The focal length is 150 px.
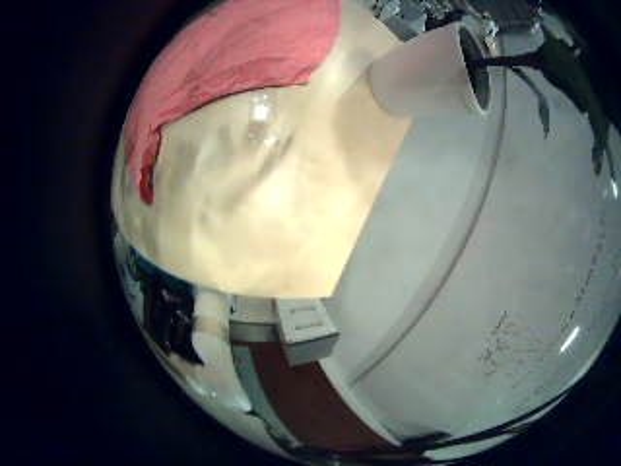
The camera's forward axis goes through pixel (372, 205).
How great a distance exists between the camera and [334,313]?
3.423 feet

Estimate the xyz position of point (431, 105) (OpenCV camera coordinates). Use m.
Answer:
(0.109, -0.183, 0.224)

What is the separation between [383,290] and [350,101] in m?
0.913

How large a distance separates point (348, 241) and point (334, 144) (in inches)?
9.47

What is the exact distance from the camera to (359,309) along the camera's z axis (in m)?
0.878

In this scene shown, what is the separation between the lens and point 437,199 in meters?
0.719

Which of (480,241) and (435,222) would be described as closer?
(480,241)

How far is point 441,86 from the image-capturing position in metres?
0.171

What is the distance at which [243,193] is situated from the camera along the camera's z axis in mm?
200

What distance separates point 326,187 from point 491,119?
0.904 m

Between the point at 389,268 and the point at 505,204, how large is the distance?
68.8cm

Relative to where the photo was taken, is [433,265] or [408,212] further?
[408,212]

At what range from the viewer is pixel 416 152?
2.889 ft

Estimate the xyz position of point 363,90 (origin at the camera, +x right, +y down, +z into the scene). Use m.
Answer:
(-0.019, -0.251, 0.266)

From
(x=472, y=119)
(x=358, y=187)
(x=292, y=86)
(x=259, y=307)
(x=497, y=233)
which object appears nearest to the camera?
(x=292, y=86)

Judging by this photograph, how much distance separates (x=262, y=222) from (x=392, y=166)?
888 mm

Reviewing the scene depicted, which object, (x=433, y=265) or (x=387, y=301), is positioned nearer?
(x=433, y=265)

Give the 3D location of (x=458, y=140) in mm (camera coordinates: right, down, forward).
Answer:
(480, -357, 693)

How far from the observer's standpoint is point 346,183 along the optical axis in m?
0.319

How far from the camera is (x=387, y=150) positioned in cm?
35.6

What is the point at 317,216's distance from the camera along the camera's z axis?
0.991 ft

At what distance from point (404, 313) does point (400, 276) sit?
0.694ft

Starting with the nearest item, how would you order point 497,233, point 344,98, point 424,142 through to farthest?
point 344,98 < point 497,233 < point 424,142
